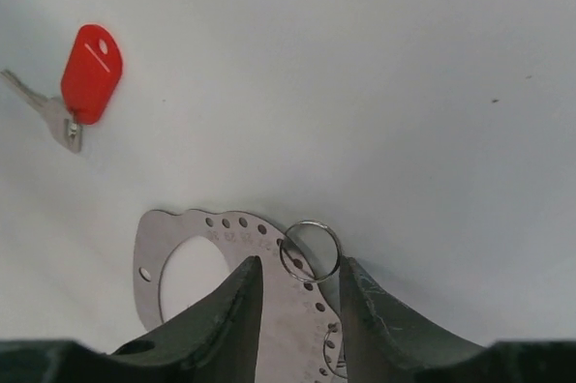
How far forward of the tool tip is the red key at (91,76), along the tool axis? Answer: 6.6 cm.
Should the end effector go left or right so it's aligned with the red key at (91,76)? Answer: Left.
